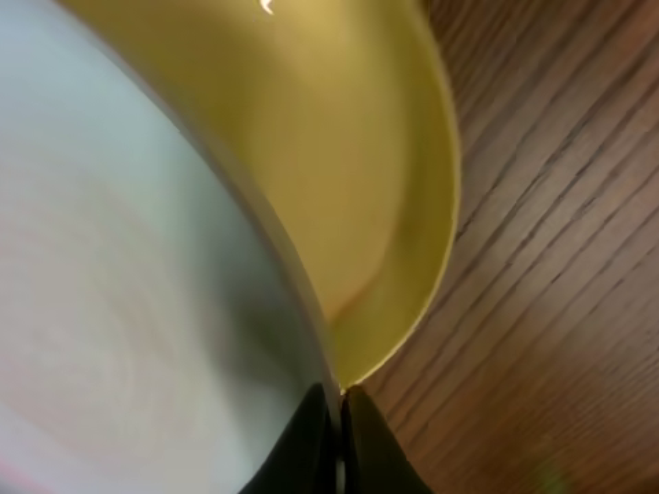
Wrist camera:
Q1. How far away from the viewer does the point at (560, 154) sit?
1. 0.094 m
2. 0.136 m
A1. 2

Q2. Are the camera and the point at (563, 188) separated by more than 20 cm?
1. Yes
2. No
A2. 2

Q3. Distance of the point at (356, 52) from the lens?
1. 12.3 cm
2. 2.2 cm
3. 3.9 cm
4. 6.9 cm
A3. 1

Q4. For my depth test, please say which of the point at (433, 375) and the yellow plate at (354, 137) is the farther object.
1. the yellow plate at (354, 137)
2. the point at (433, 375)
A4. 2

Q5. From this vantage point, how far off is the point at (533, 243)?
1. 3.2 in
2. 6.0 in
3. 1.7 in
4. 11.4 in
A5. 2

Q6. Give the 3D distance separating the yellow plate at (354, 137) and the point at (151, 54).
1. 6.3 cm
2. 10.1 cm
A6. 1

